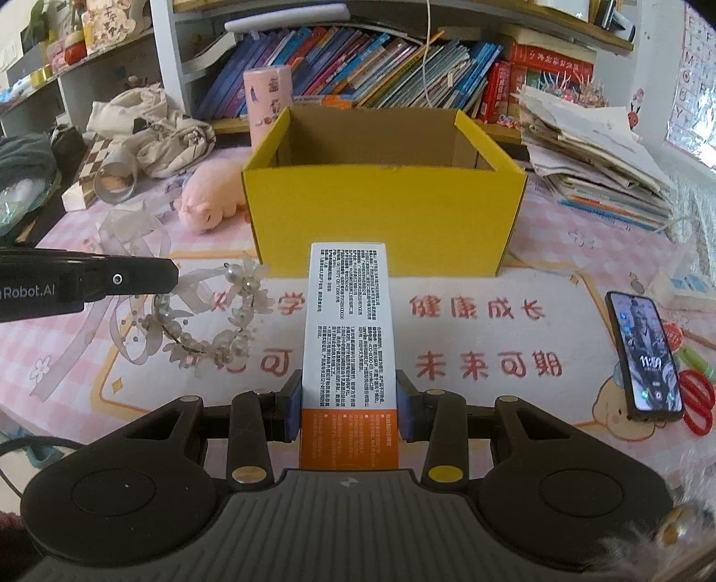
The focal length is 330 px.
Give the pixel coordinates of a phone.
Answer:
(645, 354)

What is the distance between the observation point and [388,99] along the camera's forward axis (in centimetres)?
59.8

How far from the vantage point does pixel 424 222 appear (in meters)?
0.284

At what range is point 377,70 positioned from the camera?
558mm

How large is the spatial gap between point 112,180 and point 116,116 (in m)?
0.129

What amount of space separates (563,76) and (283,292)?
2.368ft

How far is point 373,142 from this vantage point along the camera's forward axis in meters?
0.430

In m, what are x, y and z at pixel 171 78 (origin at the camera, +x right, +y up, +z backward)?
(-0.348, 0.439, -0.494)

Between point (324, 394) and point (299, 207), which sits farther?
point (299, 207)

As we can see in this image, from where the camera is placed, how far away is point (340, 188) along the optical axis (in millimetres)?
261

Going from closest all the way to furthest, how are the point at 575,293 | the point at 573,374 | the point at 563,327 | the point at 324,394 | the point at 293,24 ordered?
1. the point at 324,394
2. the point at 573,374
3. the point at 563,327
4. the point at 575,293
5. the point at 293,24

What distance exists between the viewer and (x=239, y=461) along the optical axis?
6.1cm

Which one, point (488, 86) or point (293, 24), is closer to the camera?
point (293, 24)

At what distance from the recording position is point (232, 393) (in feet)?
0.807

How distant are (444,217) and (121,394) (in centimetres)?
32.7

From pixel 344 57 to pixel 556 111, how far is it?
0.415 metres

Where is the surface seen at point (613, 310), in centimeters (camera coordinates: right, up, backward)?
(29.5, -1.4, -28.1)

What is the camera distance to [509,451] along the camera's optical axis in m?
0.063
